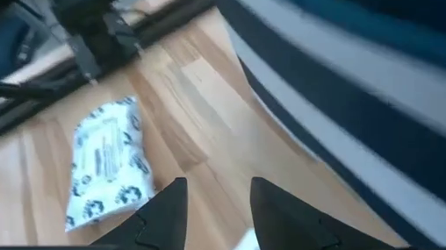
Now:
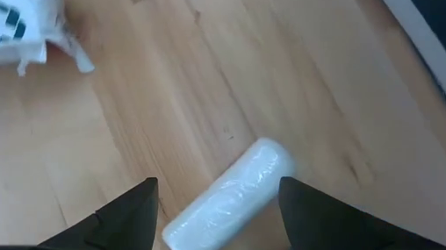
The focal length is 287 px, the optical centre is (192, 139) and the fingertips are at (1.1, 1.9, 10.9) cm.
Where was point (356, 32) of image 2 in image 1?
[295, 167]
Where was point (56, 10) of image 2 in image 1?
[152, 184]
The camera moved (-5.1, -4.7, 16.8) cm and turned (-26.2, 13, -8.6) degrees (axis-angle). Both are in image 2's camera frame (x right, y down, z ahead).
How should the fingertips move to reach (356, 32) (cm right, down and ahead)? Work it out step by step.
In image 1: (295, 167)
Lens distortion: small
Without the rotation = (295, 167) rotated by (26.2, -13, 8.6) degrees = (233, 44)
Parallax in x = 233 - 356 = -123 px
Pixels from centre = 233 - 192 = 41 px
Depth = (focal length * move right - pixels from centre * move ahead) / parallax = (287 * (-5.1) - 41 * 16.8) / (-123) = (-1463.7 - 688.8) / (-123) = -2152.5 / (-123) = 17.5 cm
Right of the camera: about 10.1 cm
Down from the camera: about -6.7 cm
Offset = (right, down, depth) - fingertips = (10.1, -6.7, 17.5) - (1.1, 1.9, 10.9) = (9.0, -8.6, 6.6) cm
Between the fingers? no
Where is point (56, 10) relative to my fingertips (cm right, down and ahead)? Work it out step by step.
In image 1: (152, 184)
Lens distortion: small, but the parallax is too slight for a reliable depth
Depth by eye: about 14.6 cm
Right of the camera = (x - centre x) * depth / focal length = (56 - 192) * 14.6 / 287 = -6.9 cm
Down from the camera = (y - centre y) * depth / focal length = (10 - 139) * 14.6 / 287 = -6.6 cm
Offset = (right, down, depth) - fingertips = (-6.9, -6.6, 14.6) - (1.1, 1.9, 10.9) = (-8.0, -8.5, 3.7) cm
Between the fingers? no
